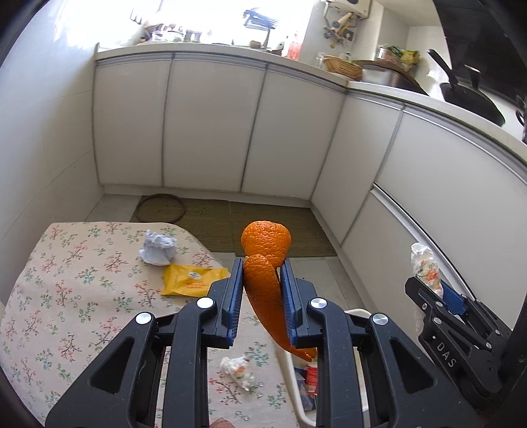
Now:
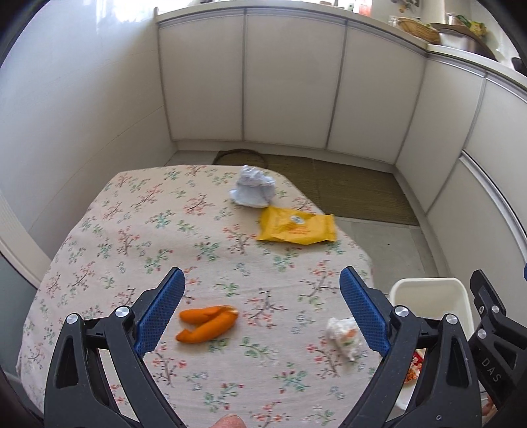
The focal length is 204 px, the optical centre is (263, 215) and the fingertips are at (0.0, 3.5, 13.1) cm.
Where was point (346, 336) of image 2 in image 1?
[237, 372]
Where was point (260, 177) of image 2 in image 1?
[159, 241]
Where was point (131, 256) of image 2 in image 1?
[67, 307]
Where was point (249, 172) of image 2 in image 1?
[151, 237]
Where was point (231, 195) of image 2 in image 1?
[140, 254]
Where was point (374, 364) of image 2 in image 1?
[271, 393]
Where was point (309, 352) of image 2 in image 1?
[210, 384]
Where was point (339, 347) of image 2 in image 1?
[234, 380]
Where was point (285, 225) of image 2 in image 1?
[184, 280]
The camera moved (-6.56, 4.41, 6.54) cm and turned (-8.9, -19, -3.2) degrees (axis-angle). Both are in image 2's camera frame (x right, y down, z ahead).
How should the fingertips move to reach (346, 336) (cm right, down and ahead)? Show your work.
Same point in image 1: (237, 372)
Lens distortion: too large to triangulate
Depth by eye ≈ 19.3 cm
Right of the camera ≈ 9.8 cm
Down from the camera ≈ 14.2 cm
From the fingertips = (right, down, depth) - fingertips = (9.8, 14.2, 19.3) - (0.0, 3.5, 13.1) = (9.8, 10.7, 6.2) cm
Would closing now pinch that exact spot? no
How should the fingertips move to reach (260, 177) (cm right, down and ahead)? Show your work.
Same point in image 1: (159, 241)
Lens distortion: too large to triangulate
Depth by eye ≈ 31.9 cm
Right of the camera = (x - centre x) · depth / focal length = (260 - 263) · 31.9 / 204 = -0.5 cm
Down from the camera = (y - centre y) · depth / focal length = (177 - 215) · 31.9 / 204 = -5.9 cm
From the fingertips = (right, down, depth) - fingertips = (-0.5, -5.9, 31.9) - (0.0, 3.5, 13.1) = (-0.5, -9.4, 18.8) cm
Would closing now pinch that exact spot? no
